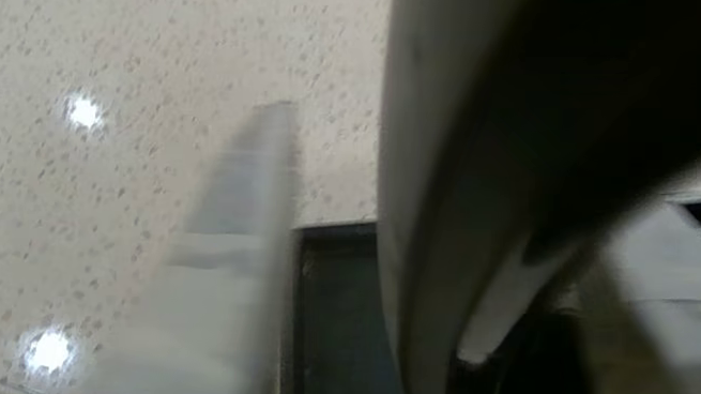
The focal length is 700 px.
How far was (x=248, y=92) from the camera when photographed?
322mm

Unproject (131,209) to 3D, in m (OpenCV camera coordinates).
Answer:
(-0.094, 0.005, 0.298)

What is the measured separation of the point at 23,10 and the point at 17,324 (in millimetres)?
173

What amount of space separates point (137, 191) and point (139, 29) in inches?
3.68

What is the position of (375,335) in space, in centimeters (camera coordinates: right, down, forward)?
(0.9, 5.1, 26.1)

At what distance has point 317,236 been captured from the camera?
0.923 feet

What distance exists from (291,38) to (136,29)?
0.080 m

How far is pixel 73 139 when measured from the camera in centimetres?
31.9

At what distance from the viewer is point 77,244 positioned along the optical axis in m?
0.293

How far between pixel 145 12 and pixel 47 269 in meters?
0.140

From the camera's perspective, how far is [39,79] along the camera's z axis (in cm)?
33.7

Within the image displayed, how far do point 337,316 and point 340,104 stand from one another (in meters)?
0.101

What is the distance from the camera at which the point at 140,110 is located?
32.2cm

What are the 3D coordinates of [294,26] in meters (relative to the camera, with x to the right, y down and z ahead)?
(-0.027, -0.085, 0.339)

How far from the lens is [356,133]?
1.013 ft

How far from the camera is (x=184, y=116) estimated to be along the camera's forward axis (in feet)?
1.045

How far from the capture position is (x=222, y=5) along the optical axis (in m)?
0.348
